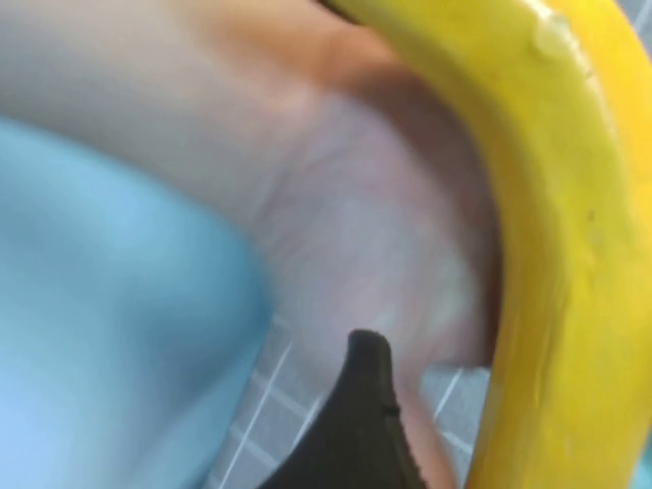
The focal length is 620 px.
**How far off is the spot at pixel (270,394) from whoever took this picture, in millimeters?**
About 491 millimeters

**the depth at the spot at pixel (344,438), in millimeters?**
About 82 millimeters

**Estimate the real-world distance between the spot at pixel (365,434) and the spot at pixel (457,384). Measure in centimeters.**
About 35.5 centimeters

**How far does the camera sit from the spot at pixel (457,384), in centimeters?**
About 42.2 centimeters

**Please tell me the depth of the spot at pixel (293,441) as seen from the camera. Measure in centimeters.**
About 47.5 centimeters

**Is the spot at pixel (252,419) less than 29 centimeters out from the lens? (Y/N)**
N

